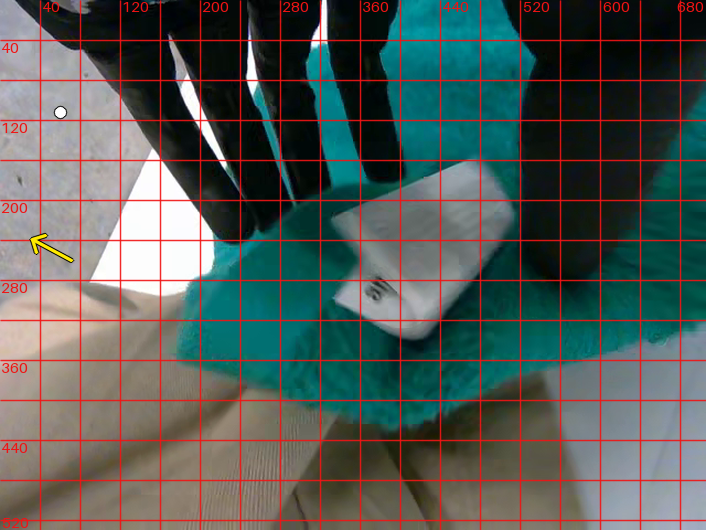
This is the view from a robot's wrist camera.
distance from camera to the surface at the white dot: 45 centimeters
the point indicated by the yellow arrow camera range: 46 centimeters
